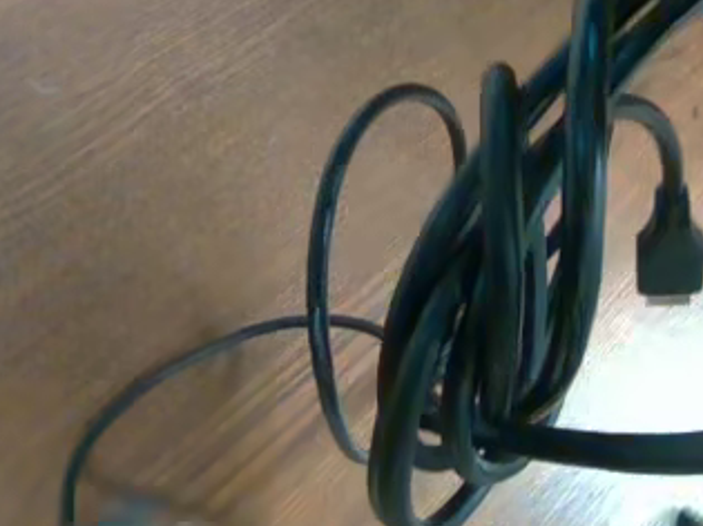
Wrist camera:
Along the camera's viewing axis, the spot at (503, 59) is 452 millimeters out.
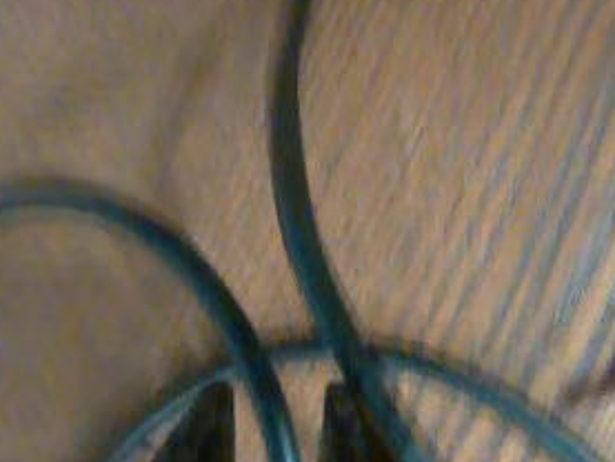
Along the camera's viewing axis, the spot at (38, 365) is 157 millimeters out.
